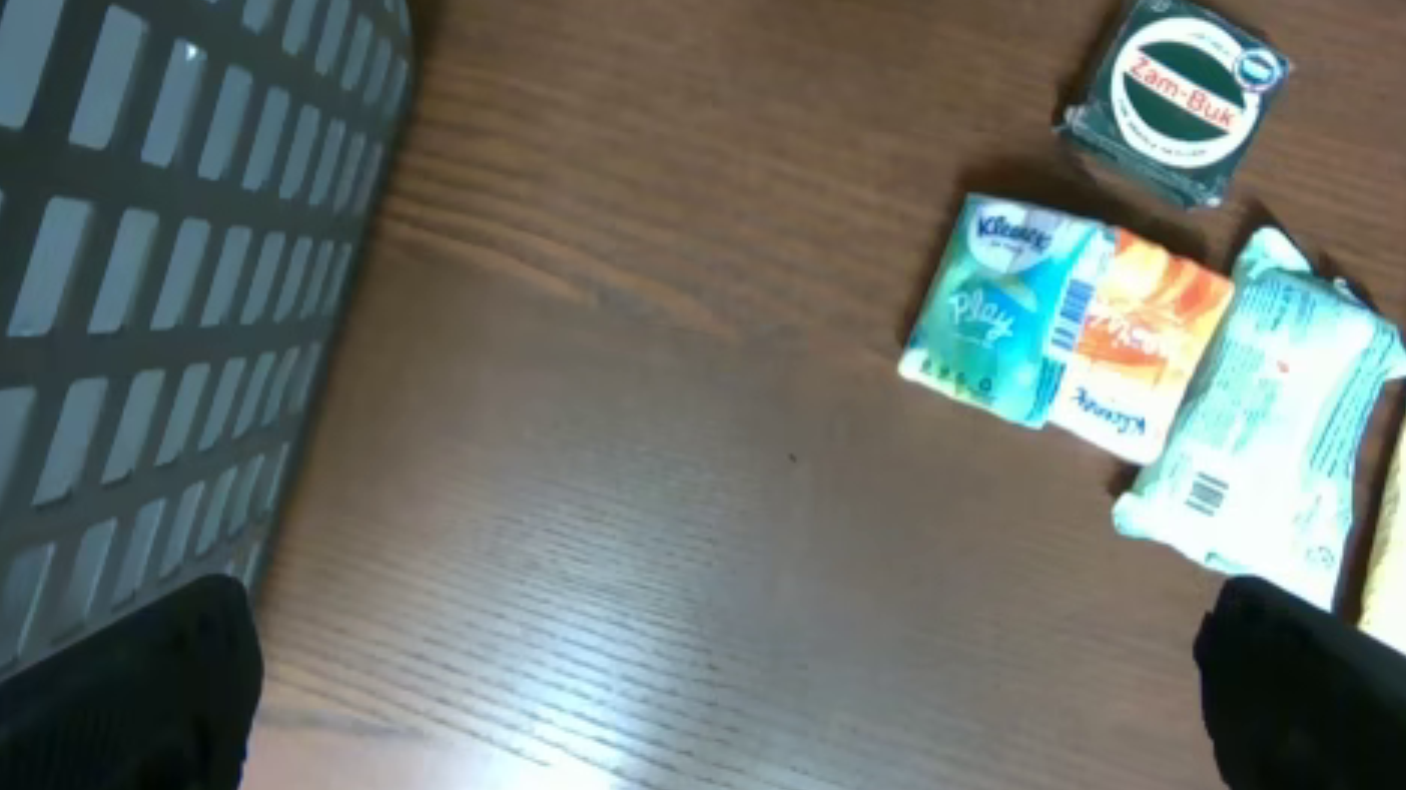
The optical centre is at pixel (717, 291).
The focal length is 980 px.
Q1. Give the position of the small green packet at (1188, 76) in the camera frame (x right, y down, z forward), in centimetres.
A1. (17.3, -7.8, 35.8)

